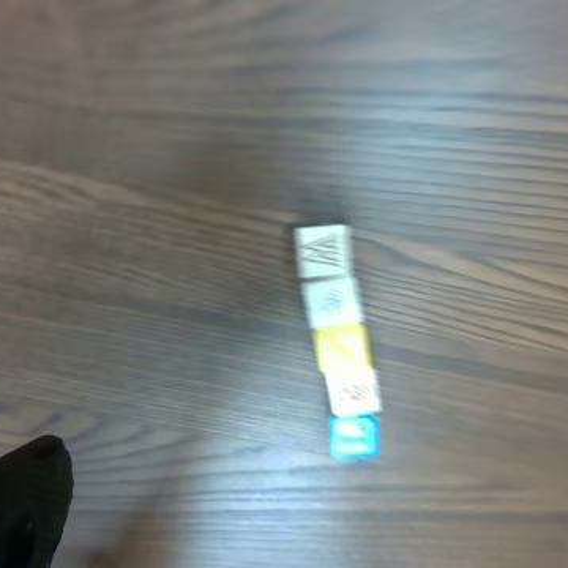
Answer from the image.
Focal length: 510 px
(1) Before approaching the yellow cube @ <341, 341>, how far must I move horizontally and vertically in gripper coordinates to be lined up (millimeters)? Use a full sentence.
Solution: The sideways and vertical offset from the gripper's axis to the yellow cube @ <341, 341> is 6 mm to the right and 97 mm down.
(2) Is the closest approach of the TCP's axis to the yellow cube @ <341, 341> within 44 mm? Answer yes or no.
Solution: no
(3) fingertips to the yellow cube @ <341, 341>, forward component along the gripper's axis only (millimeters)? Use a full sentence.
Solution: Depth-wise, along the approach, the yellow cube @ <341, 341> lies in front of the fingers by 196 mm.
